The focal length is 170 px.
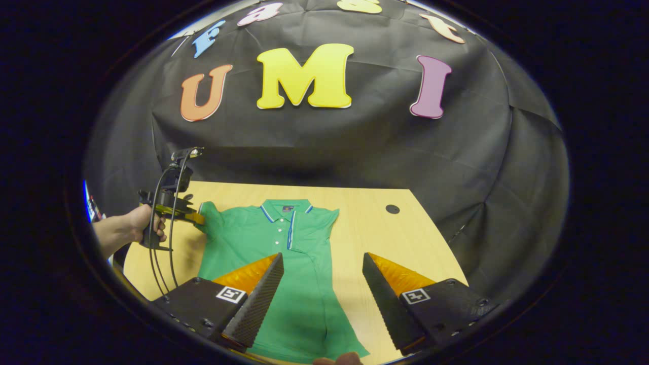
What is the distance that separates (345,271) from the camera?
333mm

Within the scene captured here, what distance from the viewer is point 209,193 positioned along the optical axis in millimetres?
565

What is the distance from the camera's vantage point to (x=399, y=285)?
80 millimetres

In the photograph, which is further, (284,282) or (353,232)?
(353,232)

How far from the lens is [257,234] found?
16.33 inches

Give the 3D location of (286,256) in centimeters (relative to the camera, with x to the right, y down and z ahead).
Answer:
(-9.7, 19.5, 35.9)

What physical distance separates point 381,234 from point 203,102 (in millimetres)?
901

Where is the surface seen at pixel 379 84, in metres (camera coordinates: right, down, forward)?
(0.178, -0.388, 0.418)

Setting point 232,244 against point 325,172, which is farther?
point 325,172

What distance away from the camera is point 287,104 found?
1.622ft

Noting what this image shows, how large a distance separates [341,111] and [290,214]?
43.0cm

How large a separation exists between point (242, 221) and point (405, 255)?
0.50 metres

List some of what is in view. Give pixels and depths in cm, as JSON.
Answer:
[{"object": "shirt", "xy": [287, 252], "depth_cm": 37.0}]

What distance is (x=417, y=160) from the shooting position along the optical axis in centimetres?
58.8

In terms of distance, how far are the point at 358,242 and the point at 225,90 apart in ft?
2.56

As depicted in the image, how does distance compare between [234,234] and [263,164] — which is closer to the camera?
[234,234]

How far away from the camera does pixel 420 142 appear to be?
53.3 centimetres

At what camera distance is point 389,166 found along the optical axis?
2.070 feet
